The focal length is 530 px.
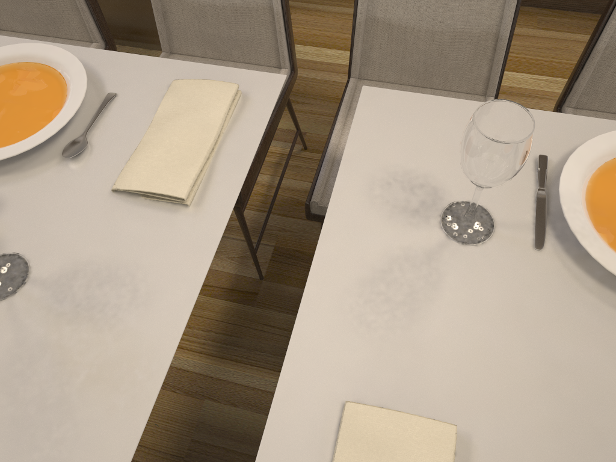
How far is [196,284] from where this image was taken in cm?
80

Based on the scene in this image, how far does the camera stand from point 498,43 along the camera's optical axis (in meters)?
1.28

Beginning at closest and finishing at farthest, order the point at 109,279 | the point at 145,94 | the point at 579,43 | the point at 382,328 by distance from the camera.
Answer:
the point at 382,328, the point at 109,279, the point at 145,94, the point at 579,43

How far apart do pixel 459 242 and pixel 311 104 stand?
53.0 inches

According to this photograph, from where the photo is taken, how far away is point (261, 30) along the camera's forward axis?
1.44 meters

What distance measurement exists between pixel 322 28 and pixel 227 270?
3.98ft

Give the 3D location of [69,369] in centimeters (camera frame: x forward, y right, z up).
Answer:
(74, -33, -22)

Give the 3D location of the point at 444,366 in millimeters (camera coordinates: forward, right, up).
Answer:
(712, 183, -211)

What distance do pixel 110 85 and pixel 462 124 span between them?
26.9 inches

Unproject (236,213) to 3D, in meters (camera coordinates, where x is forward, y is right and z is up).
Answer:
(1.37, -0.18, -0.01)

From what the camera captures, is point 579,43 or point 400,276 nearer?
point 400,276

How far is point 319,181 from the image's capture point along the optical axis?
124 centimetres

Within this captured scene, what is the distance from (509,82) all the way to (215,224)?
162 centimetres

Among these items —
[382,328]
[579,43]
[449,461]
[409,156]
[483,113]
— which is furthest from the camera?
[579,43]

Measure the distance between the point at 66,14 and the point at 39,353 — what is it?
3.84 feet

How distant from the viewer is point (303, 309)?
77cm

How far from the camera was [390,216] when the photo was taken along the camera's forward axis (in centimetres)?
85

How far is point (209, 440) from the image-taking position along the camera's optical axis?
1393 millimetres

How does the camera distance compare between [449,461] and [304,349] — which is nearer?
[449,461]

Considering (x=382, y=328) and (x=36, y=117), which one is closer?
(x=382, y=328)

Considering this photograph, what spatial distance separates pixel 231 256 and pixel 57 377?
98 cm

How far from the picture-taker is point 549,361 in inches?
27.9

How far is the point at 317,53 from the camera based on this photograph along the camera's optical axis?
2233 millimetres
